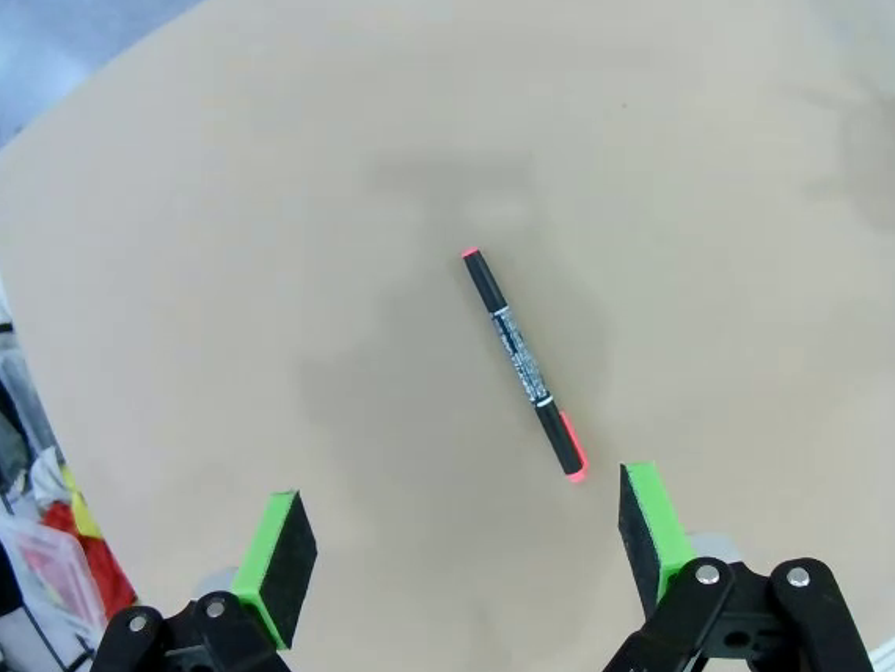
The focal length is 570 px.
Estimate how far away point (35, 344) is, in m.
0.32
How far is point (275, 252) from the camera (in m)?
0.30
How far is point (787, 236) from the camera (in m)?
0.28
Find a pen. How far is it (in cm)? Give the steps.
Position in the image: (555, 423)
Edges: (470, 248), (582, 478)
Size in the image = √((582 - 470)² + (478 - 248)²) = 256 px
Real size ≈ 13.6 cm
Depth = focal length · real size / size in the image = 570 · 13.6 / 256 = 30.3 cm
